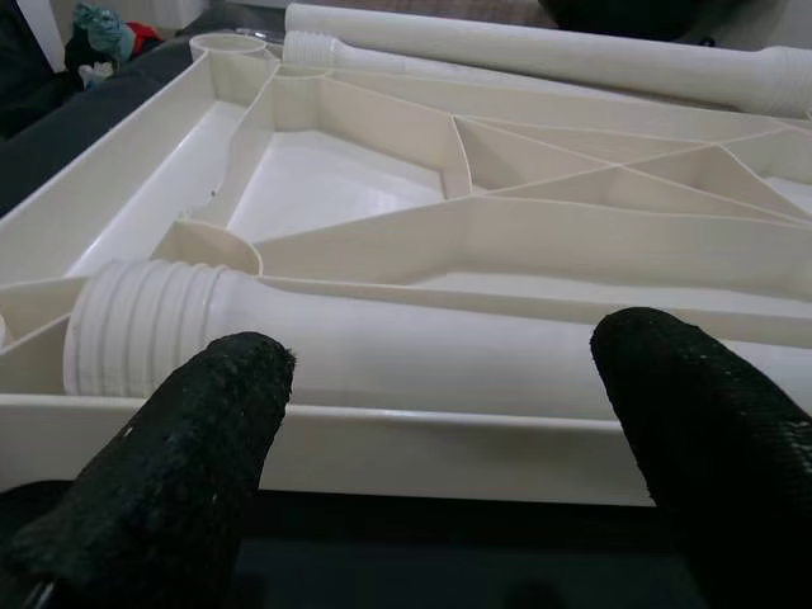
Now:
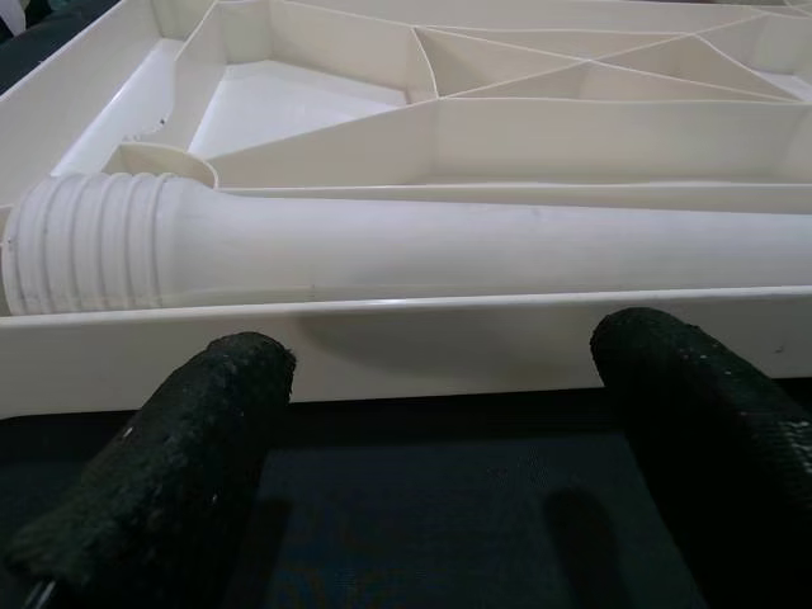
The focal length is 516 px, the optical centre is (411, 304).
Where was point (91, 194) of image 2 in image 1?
[152, 285]
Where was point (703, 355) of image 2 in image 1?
on the gripper
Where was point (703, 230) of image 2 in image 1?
hidden
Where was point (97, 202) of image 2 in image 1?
[156, 293]
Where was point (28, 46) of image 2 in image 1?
[96, 102]
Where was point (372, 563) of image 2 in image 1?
out of view
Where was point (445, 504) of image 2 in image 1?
out of view
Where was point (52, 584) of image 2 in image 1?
on the gripper
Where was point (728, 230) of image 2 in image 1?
hidden
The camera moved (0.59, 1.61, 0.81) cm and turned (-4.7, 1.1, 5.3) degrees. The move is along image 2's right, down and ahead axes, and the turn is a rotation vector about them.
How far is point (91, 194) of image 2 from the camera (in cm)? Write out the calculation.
In image 1: (152, 285)
Lens distortion: small
With the camera's turn undone = (152, 285) rotated by (4.7, -1.1, -5.3) degrees = (136, 267)
Disparity in y = 267 - 194 = 73 px
Pixels from centre = 267 - 304 = -37 px
Depth = (focal length * move down - pixels from centre * move ahead) / disparity = (516 * 1.61 - (-37) * 0.81) / 73 = (830.76 - (-29.97)) / 73 = 860.73 / 73 = 11.8 cm
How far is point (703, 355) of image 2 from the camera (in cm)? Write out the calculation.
In image 1: it moves with the camera, so can't triangulate
Depth ≈ 7.4 cm
